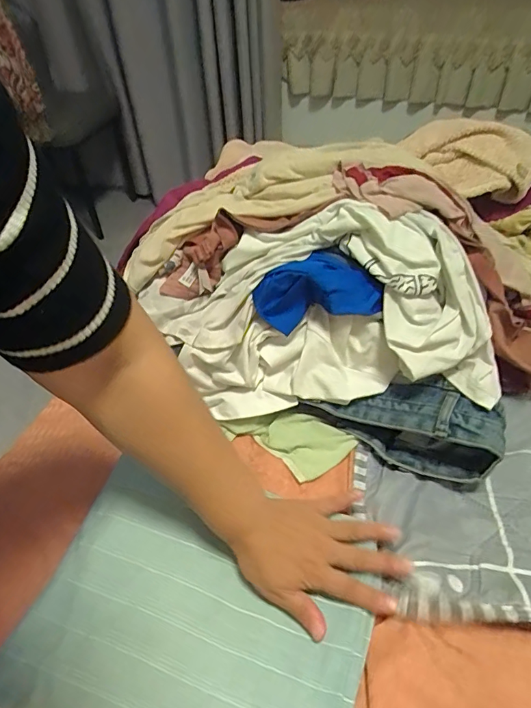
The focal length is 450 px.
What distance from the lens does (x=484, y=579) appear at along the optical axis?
43.3cm

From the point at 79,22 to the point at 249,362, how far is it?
2.08 metres

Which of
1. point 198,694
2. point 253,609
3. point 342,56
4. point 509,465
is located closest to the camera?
point 198,694

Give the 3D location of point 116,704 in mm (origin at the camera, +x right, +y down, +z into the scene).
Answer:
(-122, 287, 367)

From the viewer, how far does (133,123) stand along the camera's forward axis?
2046 millimetres

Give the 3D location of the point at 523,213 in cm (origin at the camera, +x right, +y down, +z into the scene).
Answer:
(38.3, -20.8, 66.7)

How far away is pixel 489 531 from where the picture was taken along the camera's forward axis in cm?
47.0

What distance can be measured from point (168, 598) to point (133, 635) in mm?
40

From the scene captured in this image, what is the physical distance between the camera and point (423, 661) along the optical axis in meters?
0.39

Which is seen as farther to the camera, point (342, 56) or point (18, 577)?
point (342, 56)

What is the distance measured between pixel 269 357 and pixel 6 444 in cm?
126.5

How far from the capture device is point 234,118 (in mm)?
1762

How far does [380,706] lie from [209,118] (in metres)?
1.94

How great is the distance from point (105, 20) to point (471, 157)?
1.83 meters

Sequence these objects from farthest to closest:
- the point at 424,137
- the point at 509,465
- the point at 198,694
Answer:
the point at 424,137 → the point at 509,465 → the point at 198,694

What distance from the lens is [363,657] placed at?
390 mm

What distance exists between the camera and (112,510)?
464 mm

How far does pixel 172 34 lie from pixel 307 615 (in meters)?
2.00

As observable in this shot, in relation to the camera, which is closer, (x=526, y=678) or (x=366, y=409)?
(x=526, y=678)

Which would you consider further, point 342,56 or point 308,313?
point 342,56

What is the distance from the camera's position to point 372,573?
0.43 meters

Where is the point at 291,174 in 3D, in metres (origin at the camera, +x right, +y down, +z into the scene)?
(0.033, -0.229, 0.573)

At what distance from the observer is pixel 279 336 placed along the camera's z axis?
54.5 centimetres
